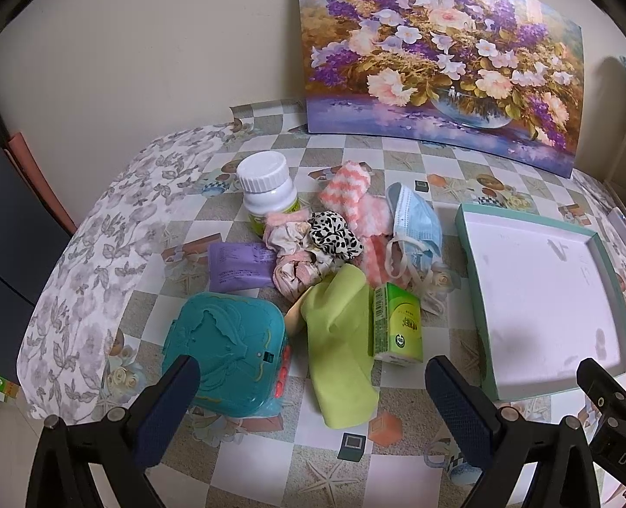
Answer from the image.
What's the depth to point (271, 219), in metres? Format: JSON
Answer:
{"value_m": 0.244}
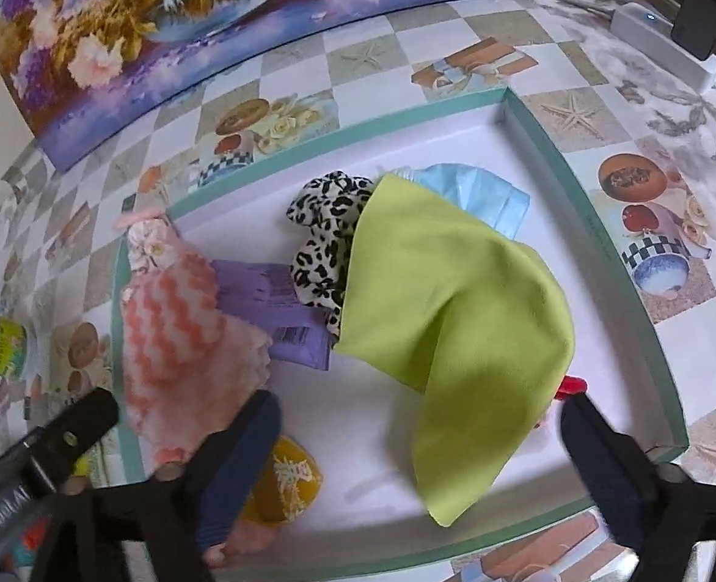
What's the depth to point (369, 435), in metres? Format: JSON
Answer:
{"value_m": 0.178}
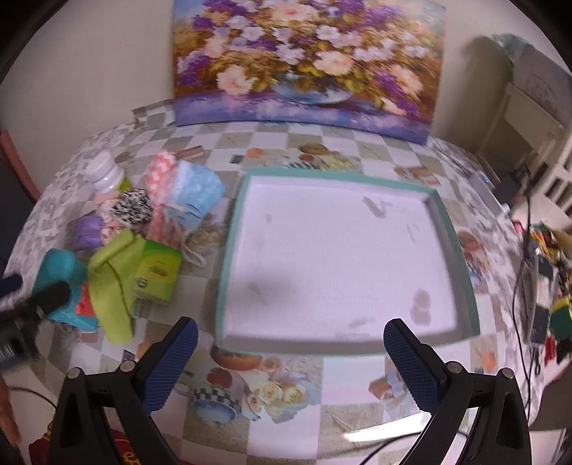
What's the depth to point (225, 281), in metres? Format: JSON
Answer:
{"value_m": 0.212}
